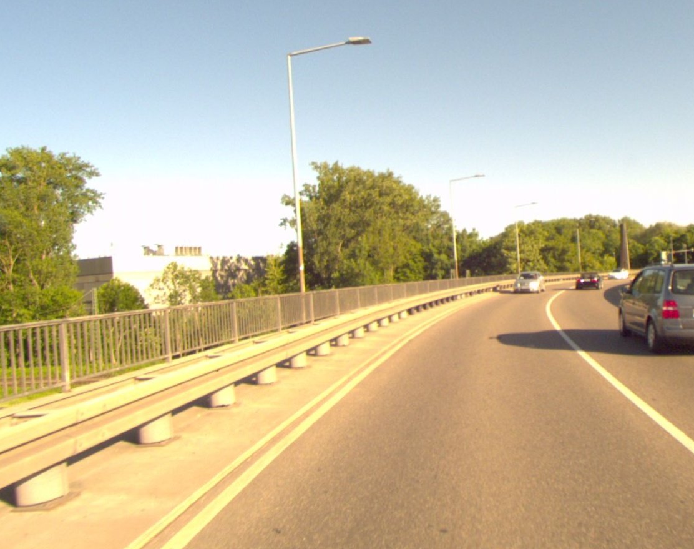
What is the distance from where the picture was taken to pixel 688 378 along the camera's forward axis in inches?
300

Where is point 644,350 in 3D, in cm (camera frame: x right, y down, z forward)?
(586, 149, 1031)

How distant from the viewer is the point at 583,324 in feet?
51.6

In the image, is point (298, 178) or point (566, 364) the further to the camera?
point (298, 178)

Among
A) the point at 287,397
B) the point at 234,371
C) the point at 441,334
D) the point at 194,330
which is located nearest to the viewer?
the point at 234,371

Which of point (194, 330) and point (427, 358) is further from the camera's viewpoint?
point (194, 330)

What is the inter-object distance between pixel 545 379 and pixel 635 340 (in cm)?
372

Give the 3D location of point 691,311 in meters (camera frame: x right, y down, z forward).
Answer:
(5.09, 0.55, 7.62)

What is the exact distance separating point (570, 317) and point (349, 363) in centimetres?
1041

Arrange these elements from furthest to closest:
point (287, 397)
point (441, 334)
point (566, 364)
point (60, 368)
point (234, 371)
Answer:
point (441, 334), point (566, 364), point (60, 368), point (287, 397), point (234, 371)

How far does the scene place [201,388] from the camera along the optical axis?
18.1 feet

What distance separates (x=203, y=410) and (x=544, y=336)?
31.9ft

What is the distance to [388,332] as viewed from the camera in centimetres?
1499

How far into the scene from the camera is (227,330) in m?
13.0

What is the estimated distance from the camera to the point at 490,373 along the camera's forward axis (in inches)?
348

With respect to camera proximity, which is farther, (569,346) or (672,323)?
(569,346)

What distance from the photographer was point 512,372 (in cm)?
890

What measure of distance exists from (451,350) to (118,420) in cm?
847

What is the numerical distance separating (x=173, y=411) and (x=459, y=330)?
11561 mm

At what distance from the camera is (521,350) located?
11174 mm

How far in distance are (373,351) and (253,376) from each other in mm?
5348

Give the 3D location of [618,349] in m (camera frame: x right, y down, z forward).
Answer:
(5.49, 1.50, 10.66)

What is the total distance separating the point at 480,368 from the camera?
9365 mm
